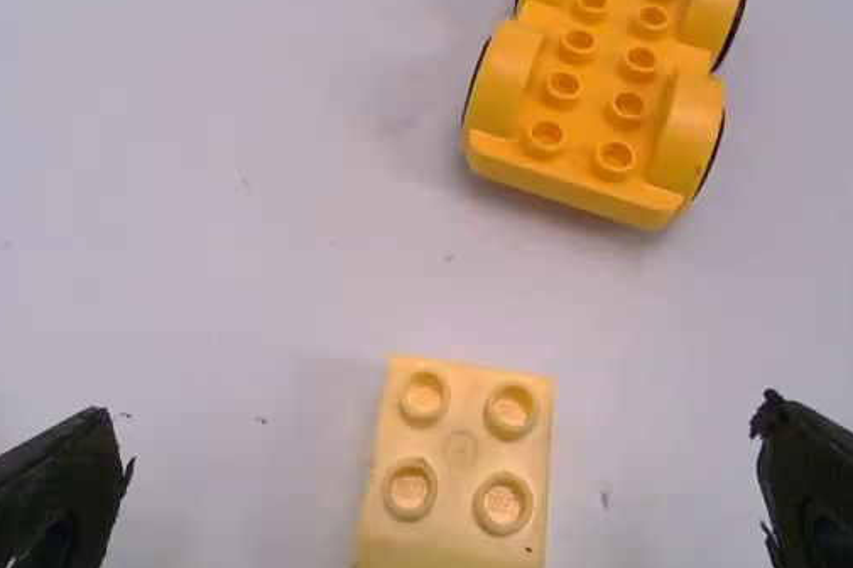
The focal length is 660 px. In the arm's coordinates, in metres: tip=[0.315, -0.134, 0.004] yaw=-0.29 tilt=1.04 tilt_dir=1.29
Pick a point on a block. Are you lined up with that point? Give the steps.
Block: pixel (455, 509)
Where the gripper would land if lowered straight down: (444, 473)
Error right in the picture: about 0.002 m
Error up in the picture: about -0.006 m
Picture right, in the arm's axes = (cos(yaw), sin(yaw)) = (cos(-0.29), sin(-0.29)) = (0.958, -0.286)
Picture up, in the arm's axes = (-sin(yaw), cos(yaw)) = (0.286, 0.958)
Move = error right * picture right + error up * picture up = 0.002 * (0.958, -0.286) + (-0.006) * (0.286, 0.958) = (0.000, -0.006) m
Target = tip + move = (0.315, -0.134) + (0.000, -0.006) = (0.315, -0.140) m
Length of the move = sqrt(0.000^2 + (-0.006)^2) = 0.006 m
Lined up (within 0.02 m)? 0.006 < 0.02, so yes
